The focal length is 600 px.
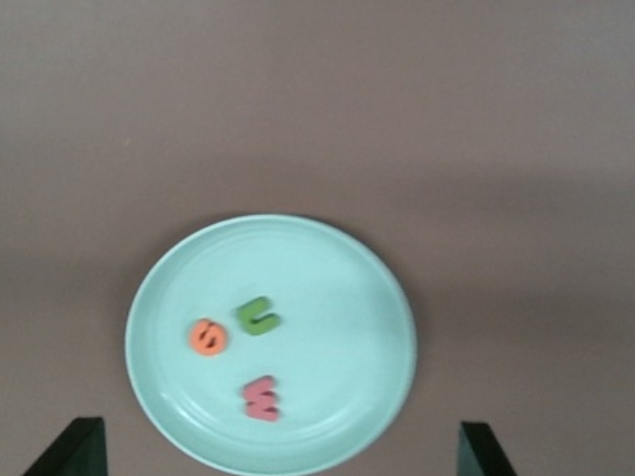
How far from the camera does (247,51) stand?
0.389 metres

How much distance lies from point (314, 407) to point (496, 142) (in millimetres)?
234

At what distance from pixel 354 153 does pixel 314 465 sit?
0.229 metres

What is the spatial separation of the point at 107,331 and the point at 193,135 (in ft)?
0.523

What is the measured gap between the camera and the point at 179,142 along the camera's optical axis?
40.5cm

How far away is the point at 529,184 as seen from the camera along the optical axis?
412mm

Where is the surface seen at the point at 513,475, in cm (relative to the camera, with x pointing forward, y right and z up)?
(12.3, 4.0, -4.9)

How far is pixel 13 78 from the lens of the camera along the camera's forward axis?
39.4 cm

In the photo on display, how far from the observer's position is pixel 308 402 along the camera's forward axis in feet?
1.484

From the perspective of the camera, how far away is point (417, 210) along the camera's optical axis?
1.368ft

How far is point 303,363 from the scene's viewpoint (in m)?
0.444

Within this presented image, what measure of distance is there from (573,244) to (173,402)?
1.020 ft

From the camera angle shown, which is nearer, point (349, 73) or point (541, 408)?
point (349, 73)

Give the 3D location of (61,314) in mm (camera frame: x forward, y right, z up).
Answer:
(438, -187, -55)

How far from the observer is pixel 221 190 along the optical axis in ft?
1.357

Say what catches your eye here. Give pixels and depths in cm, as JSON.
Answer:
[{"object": "green plate", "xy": [339, 308], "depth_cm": 43.2}]

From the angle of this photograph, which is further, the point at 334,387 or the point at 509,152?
the point at 334,387
